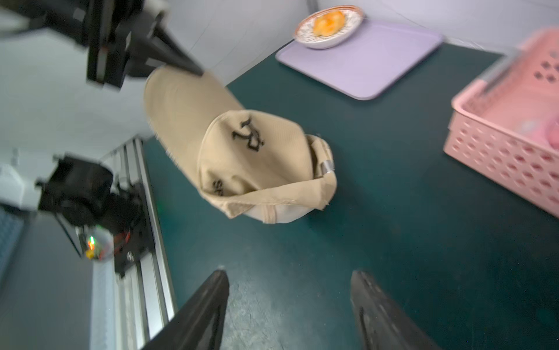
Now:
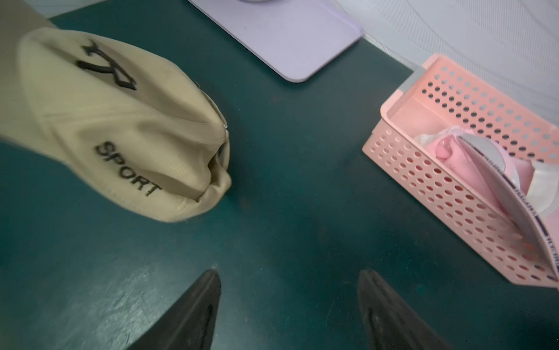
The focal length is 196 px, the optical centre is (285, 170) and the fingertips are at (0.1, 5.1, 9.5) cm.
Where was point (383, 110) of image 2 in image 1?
[456, 102]
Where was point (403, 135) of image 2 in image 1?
[487, 125]
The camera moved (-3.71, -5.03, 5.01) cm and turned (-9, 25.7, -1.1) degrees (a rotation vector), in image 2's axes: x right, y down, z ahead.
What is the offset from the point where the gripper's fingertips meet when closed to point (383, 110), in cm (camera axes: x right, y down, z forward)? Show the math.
Match in image 1: (456, 102)
Lens distortion: small
With the camera's turn undone = (456, 102) rotated by (9, -25.7, 1.1) degrees = (345, 87)
Shift in x = 345 - 383 = -38 px
Pixels from centre = 345 - 285 = 60 px
Depth = (focal length * move right - pixels from centre * move ahead) / shift = (196 * (-3.71) - 60 * 5.01) / (-38) = (-727.16 - 300.6) / (-38) = -1027.76 / (-38) = 27.0 cm
Right of the camera ~ 13.5 cm
Down from the camera ~ -7.8 cm
Offset = (right, down, depth) - fingertips = (13.5, -7.8, 27.0) - (0.1, 5.1, 9.5) = (13.4, -12.9, 17.5) cm
Would closing now pinch that exact spot? no
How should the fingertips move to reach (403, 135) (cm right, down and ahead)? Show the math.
Match in image 1: (487, 125)
Lens distortion: small
With the camera's turn undone = (487, 125) rotated by (9, -25.7, 1.1) degrees = (362, 110)
Shift in x = 362 - 403 = -41 px
Pixels from centre = 362 - 285 = 77 px
Depth = (focal length * move right - pixels from centre * move ahead) / shift = (196 * (-3.71) - 77 * 5.01) / (-41) = (-727.16 - 385.77) / (-41) = -1112.93 / (-41) = 27.1 cm
Right of the camera ~ 16.2 cm
Down from the camera ~ -4.5 cm
Offset = (right, down, depth) - fingertips = (16.2, -4.5, 27.1) - (0.1, 5.1, 9.5) = (16.1, -9.6, 17.6) cm
Would closing now pinch that exact spot? no
